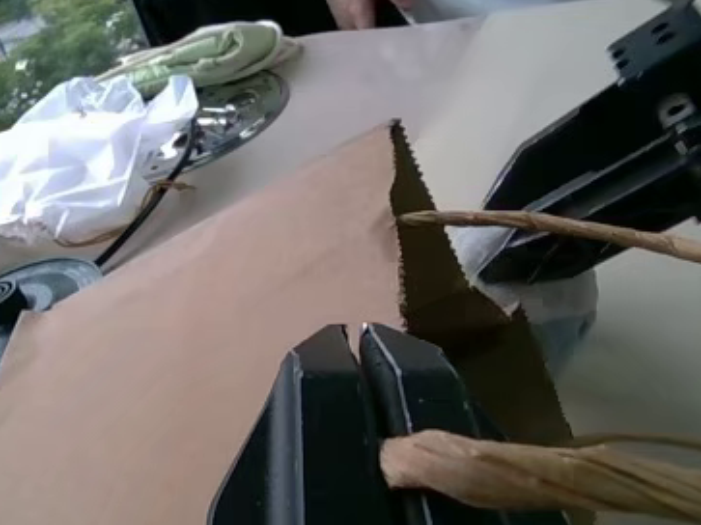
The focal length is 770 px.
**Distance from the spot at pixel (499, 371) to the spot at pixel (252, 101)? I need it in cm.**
Around 48.2 cm

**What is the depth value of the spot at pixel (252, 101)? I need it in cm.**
Around 64.6 cm

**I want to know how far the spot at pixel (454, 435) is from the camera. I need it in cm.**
Around 6.3 cm

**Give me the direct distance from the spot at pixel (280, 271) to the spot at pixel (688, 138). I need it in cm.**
Around 12.2 cm

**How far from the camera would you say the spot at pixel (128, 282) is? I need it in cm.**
Around 23.1 cm

